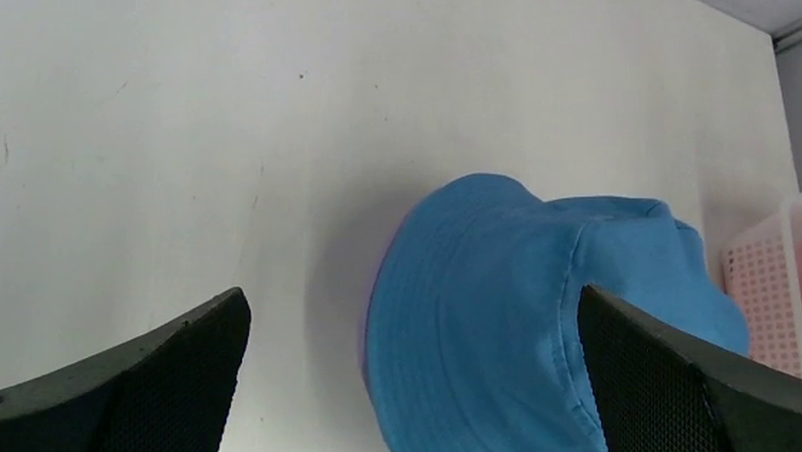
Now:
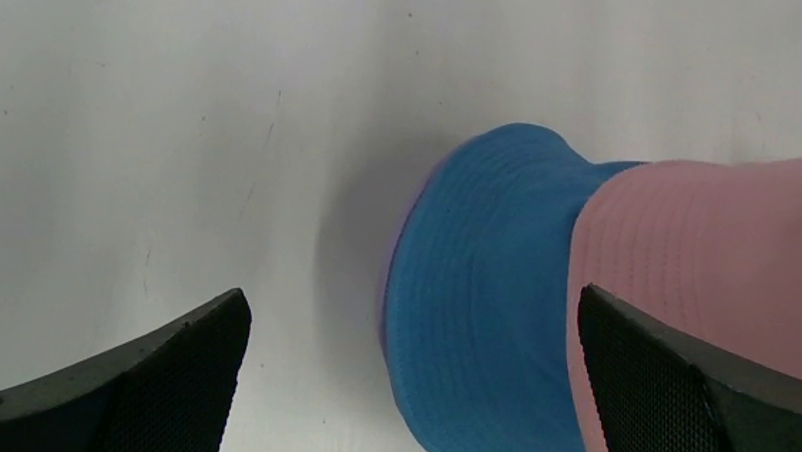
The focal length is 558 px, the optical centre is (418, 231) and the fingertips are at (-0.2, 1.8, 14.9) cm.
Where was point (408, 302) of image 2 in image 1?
[384, 345]
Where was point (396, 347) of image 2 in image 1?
[379, 385]
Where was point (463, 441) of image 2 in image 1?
out of view
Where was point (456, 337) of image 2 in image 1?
[431, 372]
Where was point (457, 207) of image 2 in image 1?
[420, 253]
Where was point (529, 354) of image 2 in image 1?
[497, 381]
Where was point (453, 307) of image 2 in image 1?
[426, 344]
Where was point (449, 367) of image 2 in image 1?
[427, 401]
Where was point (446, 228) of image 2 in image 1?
[412, 273]
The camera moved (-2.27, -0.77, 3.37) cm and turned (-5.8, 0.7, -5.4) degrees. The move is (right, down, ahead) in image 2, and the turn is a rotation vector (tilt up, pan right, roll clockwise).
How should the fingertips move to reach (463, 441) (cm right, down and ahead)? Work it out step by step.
In image 1: out of view, so can't triangulate
Depth ≈ 29.9 cm
Right of the camera = (x − centre x) × depth / focal length = (463 − 418) × 29.9 / 558 = 2.4 cm
Down from the camera = (y − centre y) × depth / focal length = (441 − 231) × 29.9 / 558 = 11.3 cm
From the fingertips = (right, down, depth) − fingertips = (2.4, 11.3, 29.9) − (-0.2, 1.8, 14.9) = (2.6, 9.5, 15.0) cm
Between the fingers? no
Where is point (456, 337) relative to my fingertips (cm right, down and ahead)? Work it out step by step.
In image 1: (431, 372)
Lens distortion: small
With the camera's turn undone = (431, 372) rotated by (5.8, -0.7, 5.4) degrees = (414, 314)
Disparity in x = 414 − 456 = -42 px
Pixels from centre = 414 − 418 = -4 px
Depth = (focal length × move right − pixels from centre × move ahead) / disparity = (558 × (-2.27) − (-4) × 3.37) / (-42) = (-1266.66 − (-13.48)) / (-42) = -1253.18 / (-42) = 29.8 cm
Right of the camera = (x − centre x) × depth / focal length = (456 − 418) × 29.8 / 558 = 2.0 cm
Down from the camera = (y − centre y) × depth / focal length = (337 − 231) × 29.8 / 558 = 5.7 cm
From the fingertips = (right, down, depth) − fingertips = (2.0, 5.7, 29.8) − (-0.2, 1.8, 14.9) = (2.2, 3.9, 14.9) cm
Between the fingers? no
